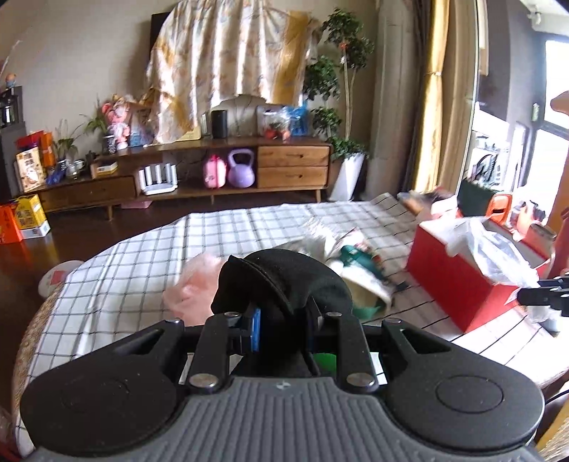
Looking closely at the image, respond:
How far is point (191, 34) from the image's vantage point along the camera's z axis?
4.563 feet

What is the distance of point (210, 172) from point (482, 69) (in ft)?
9.05

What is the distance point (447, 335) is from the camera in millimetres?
356

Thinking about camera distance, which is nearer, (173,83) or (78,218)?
(173,83)

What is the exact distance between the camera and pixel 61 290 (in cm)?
39.2

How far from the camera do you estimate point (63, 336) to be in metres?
0.30

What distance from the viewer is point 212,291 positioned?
1.095 feet

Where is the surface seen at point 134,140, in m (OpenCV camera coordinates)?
(-1.108, -0.679, 1.690)

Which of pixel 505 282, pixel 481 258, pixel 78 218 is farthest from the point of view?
pixel 78 218

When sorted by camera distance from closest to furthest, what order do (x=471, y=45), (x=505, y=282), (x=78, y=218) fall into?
(x=505, y=282) < (x=471, y=45) < (x=78, y=218)

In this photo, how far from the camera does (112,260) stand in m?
0.50

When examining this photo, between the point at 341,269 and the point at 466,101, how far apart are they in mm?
1880

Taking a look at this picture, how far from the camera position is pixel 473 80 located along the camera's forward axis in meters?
1.31

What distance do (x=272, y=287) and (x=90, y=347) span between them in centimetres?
36.5

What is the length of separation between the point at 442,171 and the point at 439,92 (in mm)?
595

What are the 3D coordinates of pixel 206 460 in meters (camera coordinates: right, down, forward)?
(-0.015, 0.043, 0.035)

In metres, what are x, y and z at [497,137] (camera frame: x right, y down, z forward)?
(1.907, -0.852, 1.721)

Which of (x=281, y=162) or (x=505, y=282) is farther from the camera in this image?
(x=281, y=162)

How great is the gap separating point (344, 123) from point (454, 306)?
1823 mm

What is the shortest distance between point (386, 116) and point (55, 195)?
254.4 centimetres

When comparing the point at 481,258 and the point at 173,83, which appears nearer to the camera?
the point at 481,258

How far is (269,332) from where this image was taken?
123 mm

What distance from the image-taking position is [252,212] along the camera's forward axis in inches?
28.64
